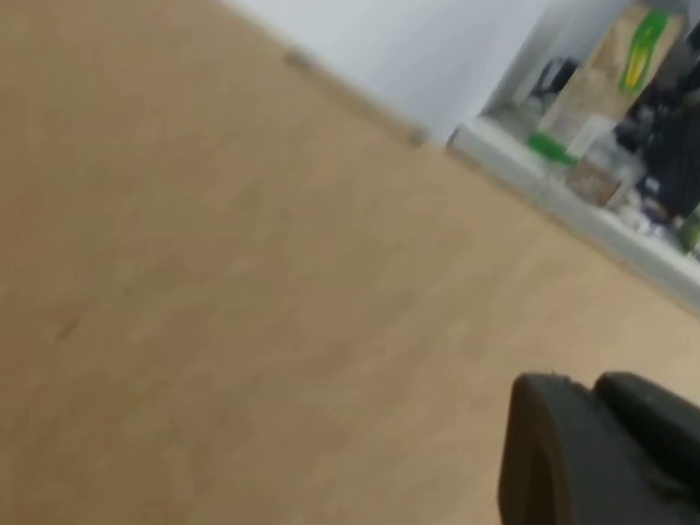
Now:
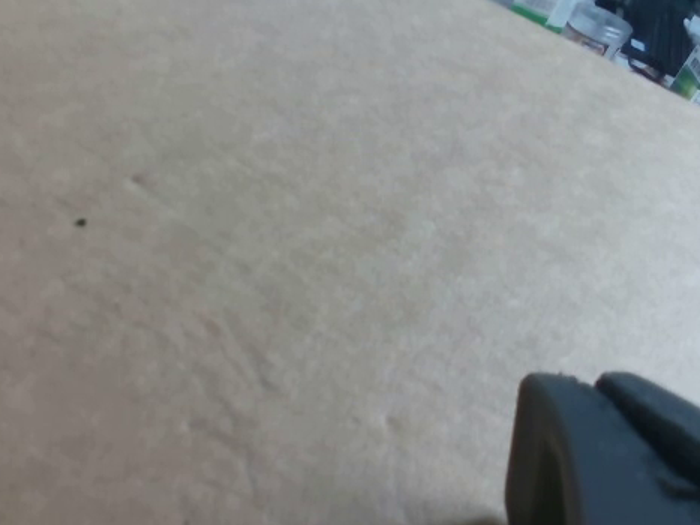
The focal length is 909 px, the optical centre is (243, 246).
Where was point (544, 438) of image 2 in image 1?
on the gripper
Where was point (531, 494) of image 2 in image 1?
on the gripper
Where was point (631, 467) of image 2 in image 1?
on the gripper
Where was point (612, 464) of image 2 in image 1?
on the gripper
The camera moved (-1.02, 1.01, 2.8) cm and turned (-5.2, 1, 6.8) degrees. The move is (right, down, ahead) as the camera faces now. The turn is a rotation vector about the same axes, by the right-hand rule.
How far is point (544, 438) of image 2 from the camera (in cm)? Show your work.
Same point in image 1: it moves with the camera, so can't triangulate
Estimated depth ~ 10.3 cm
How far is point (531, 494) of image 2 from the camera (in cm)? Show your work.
Same point in image 1: it moves with the camera, so can't triangulate
Estimated depth ~ 10.8 cm
